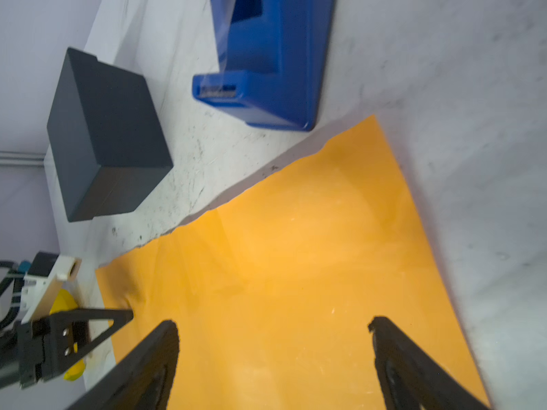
Q: What is the depth value of the surface at (332, 137), in cm?
A: 15.4 cm
Q: Which is the more faraway one, the surface at (43, 245) or the surface at (320, 171)?
A: The surface at (43, 245)
Q: Is the surface at (74, 84) set back farther from the camera than the surface at (365, 130)? Answer yes or no.
A: Yes
Q: How far apart, point to point, are the surface at (446, 219) and the surface at (320, 171), in cm?
A: 7.5 cm
Q: Estimate depth: the surface at (148, 121). Report lengths in cm.
A: 26.6 cm
Q: Camera-to-surface at (446, 219) range, in cm?
A: 12.3 cm
